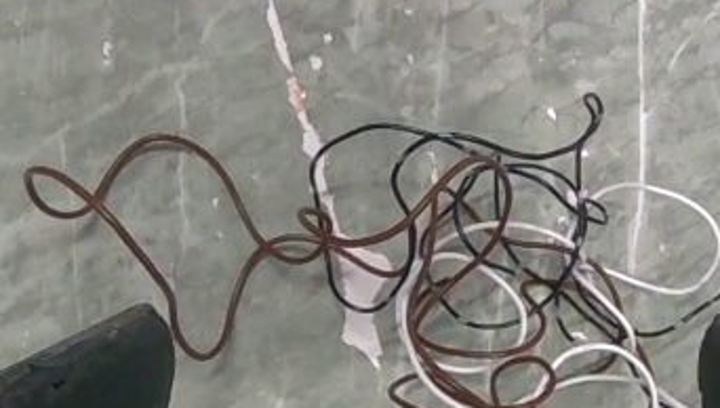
[request] what is distance of the spot at pixel 409,259 to the camera
[reply] It's roughly 10.9 inches from the lens.
[request] How far off is the spot at pixel 184,24 from the spot at pixel 556,303?
[reply] Roughly 5.6 inches.
[request] Could you estimate how far the spot at pixel 563,259 is from the camera?
[reply] It's 11.6 inches away.
[request] distance from camera to the spot at pixel 247,377?
[reply] 10.1 inches from the camera.
[request] Is the separation between the spot at pixel 184,24 and the camera under 20 inches?
[reply] Yes
[request] Distance of the spot at pixel 264,116 from the lens?
[reply] The camera is 10.6 inches from the spot at pixel 264,116.
